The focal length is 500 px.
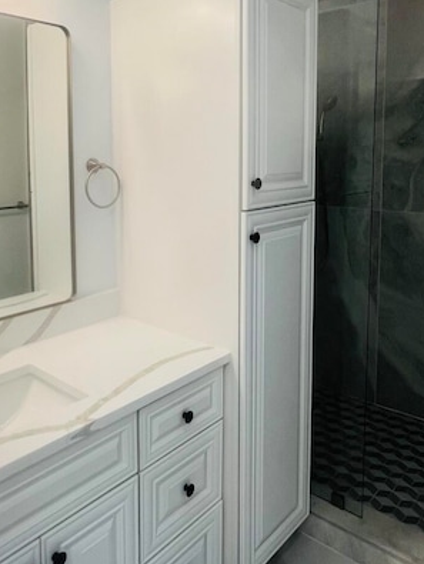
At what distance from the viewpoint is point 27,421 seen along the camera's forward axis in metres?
1.21

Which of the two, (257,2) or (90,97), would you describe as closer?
(257,2)

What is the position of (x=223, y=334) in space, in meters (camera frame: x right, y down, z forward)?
(0.03, 0.14, 1.60)

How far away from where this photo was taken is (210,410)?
5.19ft

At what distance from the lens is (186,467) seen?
153 cm

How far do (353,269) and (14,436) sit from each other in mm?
1532

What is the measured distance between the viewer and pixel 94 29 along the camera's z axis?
158 cm

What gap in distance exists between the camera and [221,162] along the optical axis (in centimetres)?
146

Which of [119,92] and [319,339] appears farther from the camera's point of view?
[319,339]

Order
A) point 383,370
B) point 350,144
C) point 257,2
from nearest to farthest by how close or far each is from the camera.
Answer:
point 257,2
point 350,144
point 383,370

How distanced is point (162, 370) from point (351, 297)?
1.10 m

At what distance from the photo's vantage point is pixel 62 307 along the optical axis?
168cm

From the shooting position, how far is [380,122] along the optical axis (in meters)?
2.52

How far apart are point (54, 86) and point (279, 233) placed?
2.83 ft

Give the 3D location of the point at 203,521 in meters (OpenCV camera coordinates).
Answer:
(-0.03, 0.69, 1.65)

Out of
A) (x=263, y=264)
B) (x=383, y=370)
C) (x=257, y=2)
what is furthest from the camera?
(x=383, y=370)

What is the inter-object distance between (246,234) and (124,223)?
511mm

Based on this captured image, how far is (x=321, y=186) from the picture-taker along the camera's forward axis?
82.1 inches

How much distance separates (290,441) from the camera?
74.9 inches

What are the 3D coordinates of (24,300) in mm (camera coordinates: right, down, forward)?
(-592, 45, 1596)

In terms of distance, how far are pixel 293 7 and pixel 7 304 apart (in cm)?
129

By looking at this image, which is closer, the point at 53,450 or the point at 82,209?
the point at 53,450

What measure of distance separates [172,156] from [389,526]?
159cm
